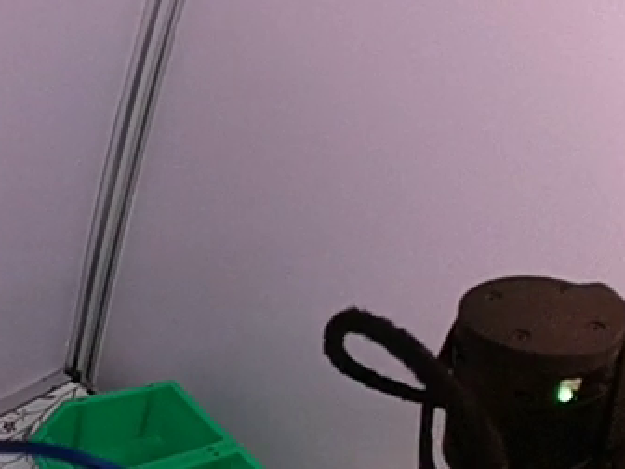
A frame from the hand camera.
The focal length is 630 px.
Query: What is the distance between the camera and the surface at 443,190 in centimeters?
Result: Estimated at 60.5 cm.
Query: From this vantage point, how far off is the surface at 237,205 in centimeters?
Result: Its depth is about 68.9 cm.
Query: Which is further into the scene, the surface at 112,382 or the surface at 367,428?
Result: The surface at 112,382 is further.
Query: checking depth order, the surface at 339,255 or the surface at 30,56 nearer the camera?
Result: The surface at 30,56 is the nearer one.
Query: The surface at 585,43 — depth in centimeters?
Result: I'd estimate 53.3 cm.
